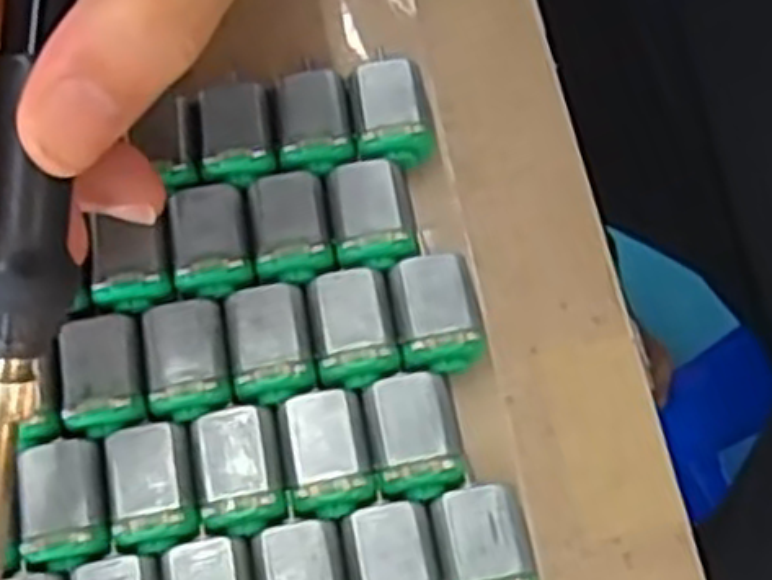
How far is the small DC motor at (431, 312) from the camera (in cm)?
25.8
